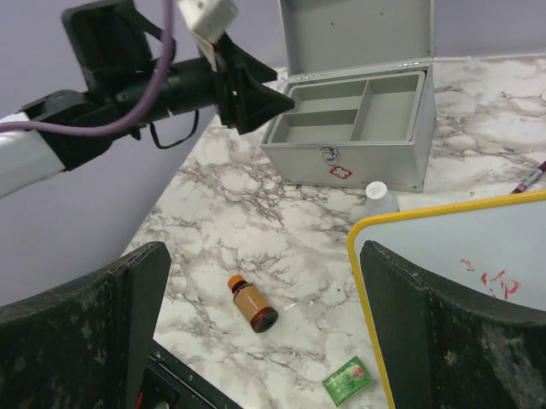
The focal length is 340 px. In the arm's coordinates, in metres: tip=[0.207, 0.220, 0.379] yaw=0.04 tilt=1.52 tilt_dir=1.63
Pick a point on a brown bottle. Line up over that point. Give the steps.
Brown bottle: pixel (249, 300)
Where the gripper would land: (398, 381)
Error right in the image ≈ -0.189 m
Error up in the image ≈ 0.122 m
Image right, in the arm's axes = (cos(yaw), sin(yaw)) = (cos(0.04), sin(0.04)) = (0.999, 0.040)
Image up, in the arm's axes = (-sin(yaw), cos(yaw)) = (-0.040, 0.999)
Move = error right × image right + error up × image up = -0.189 × (0.999, 0.040) + 0.122 × (-0.040, 0.999) = (-0.194, 0.114) m
New position = tip + move = (0.207, 0.220) + (-0.194, 0.114) = (0.013, 0.334) m
Distance to move = √((-0.194)² + 0.114²) = 0.225 m
Lined up to begin with (within 0.02 m)? 0.225 ≥ 0.02, so no
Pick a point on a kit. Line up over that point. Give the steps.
Kit: pixel (359, 127)
Where the gripper would land: (398, 381)
Error right in the image ≈ 0.034 m (measured parallel to the ground, though from here the point appears left of the landing spot)
Error up in the image ≈ 0.346 m
Image right, in the arm's axes = (cos(yaw), sin(yaw)) = (cos(0.04), sin(0.04)) = (0.999, 0.040)
Image up, in the arm's axes = (-sin(yaw), cos(yaw)) = (-0.040, 0.999)
Move = error right × image right + error up × image up = 0.034 × (0.999, 0.040) + 0.346 × (-0.040, 0.999) = (0.020, 0.347) m
New position = tip + move = (0.207, 0.220) + (0.020, 0.347) = (0.227, 0.567) m
Distance to move = √(0.020² + 0.347²) = 0.348 m
Lined up to begin with (within 0.02 m)? 0.348 ≥ 0.02, so no
